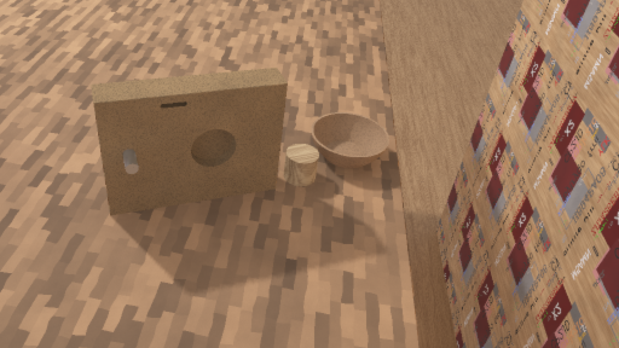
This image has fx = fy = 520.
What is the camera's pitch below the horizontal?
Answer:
roughly 39 degrees
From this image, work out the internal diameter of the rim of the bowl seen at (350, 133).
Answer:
roughly 8.4 centimetres
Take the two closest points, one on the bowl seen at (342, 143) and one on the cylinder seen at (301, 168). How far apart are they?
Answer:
roughly 1.0 centimetres
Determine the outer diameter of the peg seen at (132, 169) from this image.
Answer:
roughly 1.1 centimetres
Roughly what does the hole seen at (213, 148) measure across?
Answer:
roughly 4.4 centimetres
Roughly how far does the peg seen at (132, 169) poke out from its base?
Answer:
roughly 2.2 centimetres
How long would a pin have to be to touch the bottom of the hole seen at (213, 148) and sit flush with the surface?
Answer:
roughly 1.2 centimetres
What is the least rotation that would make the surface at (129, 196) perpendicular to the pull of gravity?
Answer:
roughly 90 degrees
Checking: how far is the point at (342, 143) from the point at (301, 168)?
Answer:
roughly 10.2 centimetres
